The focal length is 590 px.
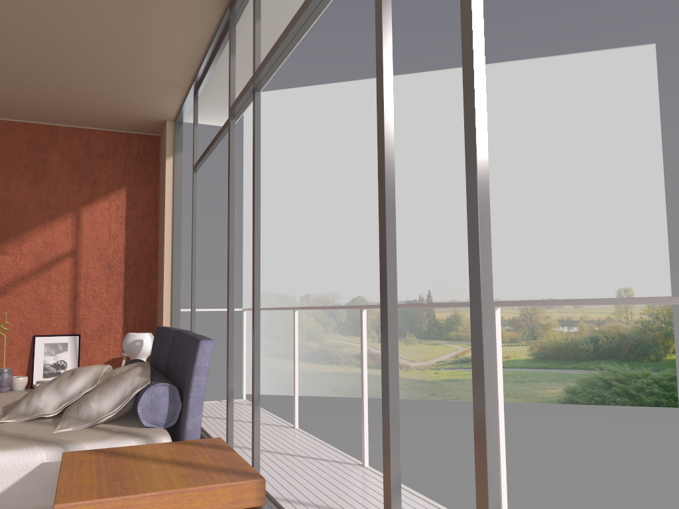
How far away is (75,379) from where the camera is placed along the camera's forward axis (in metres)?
2.82

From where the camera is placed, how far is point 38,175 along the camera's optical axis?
6.44 metres

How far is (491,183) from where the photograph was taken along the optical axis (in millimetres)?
22075

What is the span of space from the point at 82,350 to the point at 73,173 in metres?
1.98

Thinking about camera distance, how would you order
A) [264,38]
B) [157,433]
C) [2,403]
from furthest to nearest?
[264,38], [2,403], [157,433]

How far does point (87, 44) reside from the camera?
15.2 feet

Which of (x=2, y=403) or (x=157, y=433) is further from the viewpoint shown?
(x=2, y=403)

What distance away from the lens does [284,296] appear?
945 inches

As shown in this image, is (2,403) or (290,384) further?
(290,384)

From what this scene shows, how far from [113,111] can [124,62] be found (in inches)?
51.9

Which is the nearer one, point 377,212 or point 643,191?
point 643,191

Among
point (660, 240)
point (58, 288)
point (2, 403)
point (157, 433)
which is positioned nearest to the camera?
point (157, 433)

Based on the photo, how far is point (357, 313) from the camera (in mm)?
23077

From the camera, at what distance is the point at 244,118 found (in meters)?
25.2

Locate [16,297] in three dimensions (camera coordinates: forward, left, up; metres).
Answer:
(6.25, 3.43, -0.45)

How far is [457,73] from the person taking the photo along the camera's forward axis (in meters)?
22.8

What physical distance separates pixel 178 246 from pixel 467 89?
529 cm

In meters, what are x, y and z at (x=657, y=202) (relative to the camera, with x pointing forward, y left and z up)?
(20.42, -11.04, 1.81)

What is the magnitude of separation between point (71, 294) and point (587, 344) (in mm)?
18545

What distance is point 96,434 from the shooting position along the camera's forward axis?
2.33 meters

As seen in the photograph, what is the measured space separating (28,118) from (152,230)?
5.76 feet

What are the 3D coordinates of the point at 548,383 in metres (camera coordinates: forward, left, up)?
(20.90, -7.41, -4.58)

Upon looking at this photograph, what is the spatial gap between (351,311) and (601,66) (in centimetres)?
1289
